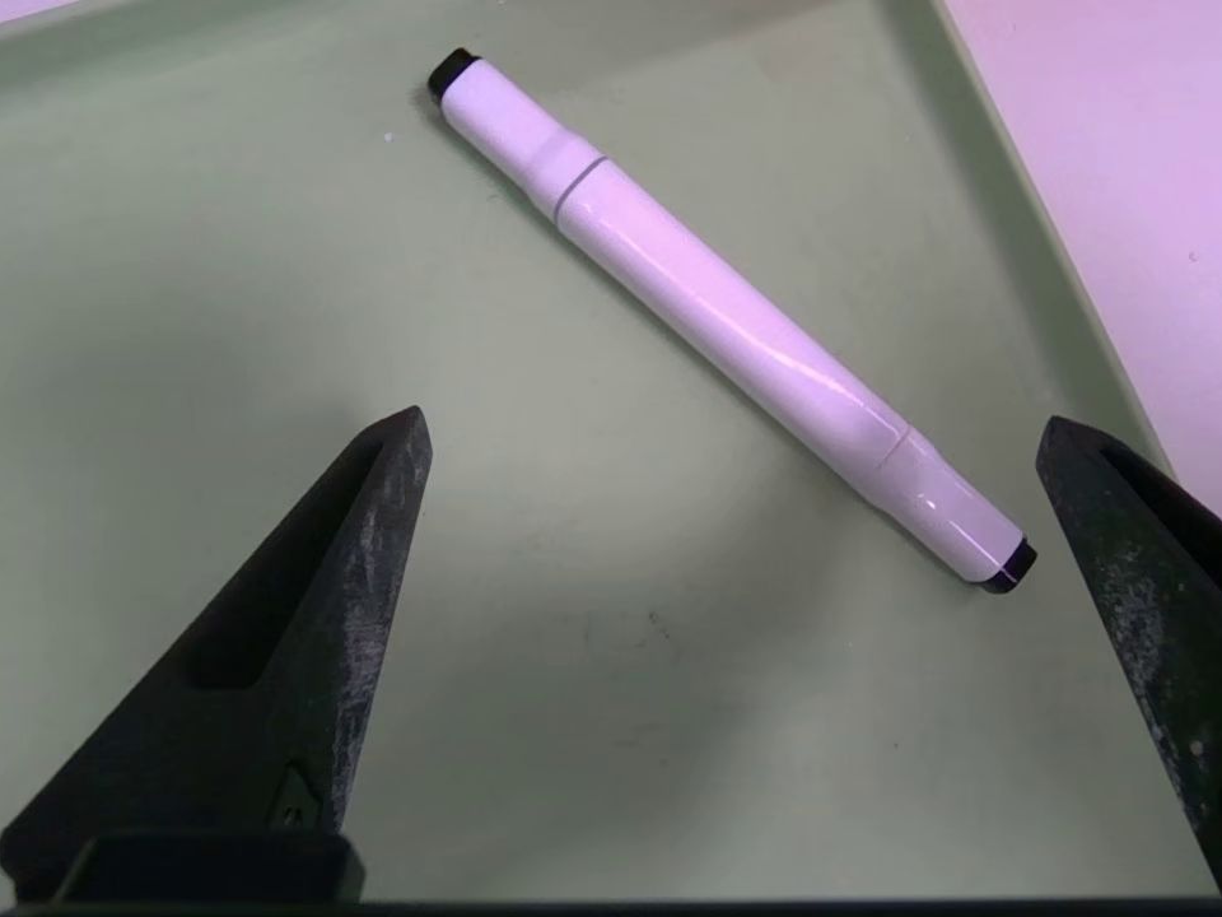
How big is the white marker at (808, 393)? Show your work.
True span ~ 15.0 cm
Endpoints: (439, 66), (1019, 580)
Apparent span = sqrt((1019 - 439)**2 + (580 - 66)**2) = 775 px
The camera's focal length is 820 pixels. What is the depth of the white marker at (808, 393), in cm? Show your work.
Distance = focal length * true span / apparent span = 820 * 15.0 / 775 = 15.9 cm
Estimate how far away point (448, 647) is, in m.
0.157
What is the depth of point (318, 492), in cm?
9.8
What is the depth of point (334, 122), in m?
0.169
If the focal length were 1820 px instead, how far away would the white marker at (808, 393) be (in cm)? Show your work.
Distance = focal length * true span / apparent span = 1820 * 15.0 / 775 = 35.2 cm
